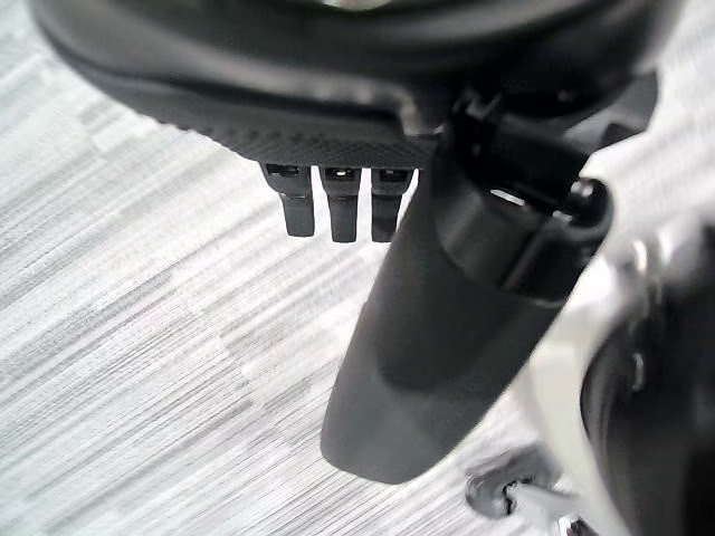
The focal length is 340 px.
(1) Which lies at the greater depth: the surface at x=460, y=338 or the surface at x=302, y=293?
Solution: The surface at x=302, y=293
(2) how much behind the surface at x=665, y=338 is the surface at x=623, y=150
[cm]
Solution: Approximately 34.7 cm
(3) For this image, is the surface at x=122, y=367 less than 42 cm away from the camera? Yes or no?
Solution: No
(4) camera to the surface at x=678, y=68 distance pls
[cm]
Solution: Approximately 55.5 cm
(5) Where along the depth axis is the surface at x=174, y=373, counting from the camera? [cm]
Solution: Approximately 54.9 cm
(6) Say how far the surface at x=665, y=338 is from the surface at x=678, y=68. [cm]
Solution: Approximately 61.0 cm
